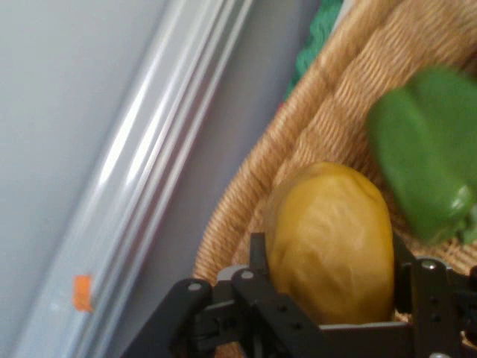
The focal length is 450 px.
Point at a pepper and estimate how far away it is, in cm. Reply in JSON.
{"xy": [424, 168], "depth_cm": 21.7}
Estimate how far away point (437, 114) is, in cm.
22.4
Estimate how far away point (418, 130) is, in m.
0.225
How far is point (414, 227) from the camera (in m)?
0.222
